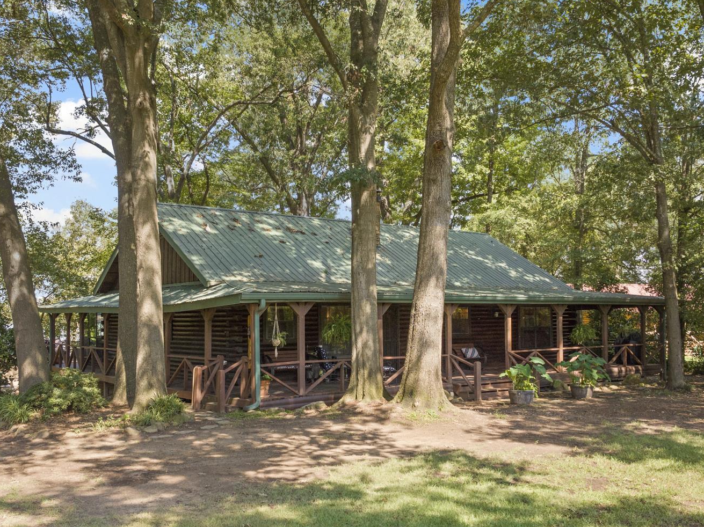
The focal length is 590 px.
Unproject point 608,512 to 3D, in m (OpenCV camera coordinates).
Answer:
(2.54, 2.47, 5.69)

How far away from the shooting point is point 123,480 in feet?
24.0

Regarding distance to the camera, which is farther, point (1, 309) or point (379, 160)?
point (379, 160)

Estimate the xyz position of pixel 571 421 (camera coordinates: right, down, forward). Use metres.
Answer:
(4.34, 3.14, 11.56)

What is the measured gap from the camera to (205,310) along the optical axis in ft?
46.4

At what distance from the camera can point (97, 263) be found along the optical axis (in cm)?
3481

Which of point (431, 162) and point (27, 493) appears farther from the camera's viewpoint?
point (431, 162)

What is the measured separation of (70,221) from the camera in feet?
124

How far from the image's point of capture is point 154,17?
14.1 m

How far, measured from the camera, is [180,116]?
26.1m

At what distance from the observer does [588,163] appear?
26.6m

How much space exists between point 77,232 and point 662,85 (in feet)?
105

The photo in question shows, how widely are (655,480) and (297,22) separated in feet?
40.6

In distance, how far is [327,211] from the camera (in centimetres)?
3167

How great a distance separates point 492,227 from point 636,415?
1684 cm

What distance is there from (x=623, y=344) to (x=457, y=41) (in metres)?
13.7

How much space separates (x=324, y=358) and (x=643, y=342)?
11593 mm

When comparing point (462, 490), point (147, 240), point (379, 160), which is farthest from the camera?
point (379, 160)

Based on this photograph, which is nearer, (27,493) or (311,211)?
(27,493)

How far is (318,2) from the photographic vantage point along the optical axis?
1399 cm

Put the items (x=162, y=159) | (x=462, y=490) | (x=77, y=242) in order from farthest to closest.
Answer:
(x=77, y=242), (x=162, y=159), (x=462, y=490)

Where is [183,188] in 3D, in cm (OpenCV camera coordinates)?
(-832, -363, 2906)

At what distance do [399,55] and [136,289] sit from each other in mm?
16074
